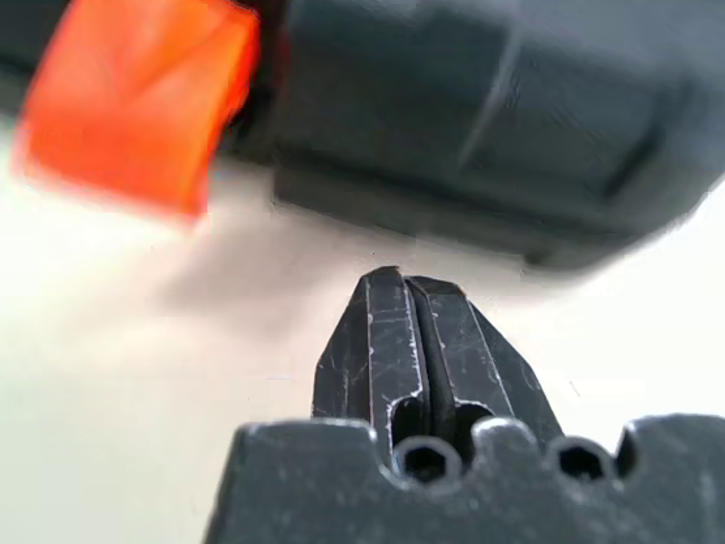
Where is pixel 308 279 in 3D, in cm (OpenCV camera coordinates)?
(-1.3, 0.2, 12.8)

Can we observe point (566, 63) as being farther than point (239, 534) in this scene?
Yes

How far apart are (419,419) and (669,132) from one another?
0.072 meters

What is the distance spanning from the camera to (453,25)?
0.086 m

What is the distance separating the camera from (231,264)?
0.126m

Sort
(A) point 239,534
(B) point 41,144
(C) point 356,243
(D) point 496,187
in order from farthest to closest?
1. (C) point 356,243
2. (D) point 496,187
3. (B) point 41,144
4. (A) point 239,534

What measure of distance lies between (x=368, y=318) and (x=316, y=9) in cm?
5.1

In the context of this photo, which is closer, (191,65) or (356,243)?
(191,65)

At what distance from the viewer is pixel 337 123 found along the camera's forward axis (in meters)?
0.097

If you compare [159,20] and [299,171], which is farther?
[299,171]

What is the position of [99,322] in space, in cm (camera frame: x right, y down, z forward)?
(-5.8, 1.1, 11.4)

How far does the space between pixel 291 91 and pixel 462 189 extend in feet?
0.131

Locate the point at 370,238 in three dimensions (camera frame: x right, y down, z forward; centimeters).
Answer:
(0.2, -0.9, 13.3)

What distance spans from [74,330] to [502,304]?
10.2 cm

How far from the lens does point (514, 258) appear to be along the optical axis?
0.457ft

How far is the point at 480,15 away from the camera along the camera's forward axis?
8.6 centimetres

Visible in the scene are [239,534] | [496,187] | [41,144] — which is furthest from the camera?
[496,187]

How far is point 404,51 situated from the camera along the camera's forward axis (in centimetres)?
8.6

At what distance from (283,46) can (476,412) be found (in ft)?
0.215

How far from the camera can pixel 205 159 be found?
83 millimetres

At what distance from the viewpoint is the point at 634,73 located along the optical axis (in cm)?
9.0

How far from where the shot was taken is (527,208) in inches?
4.37

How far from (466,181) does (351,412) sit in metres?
0.061
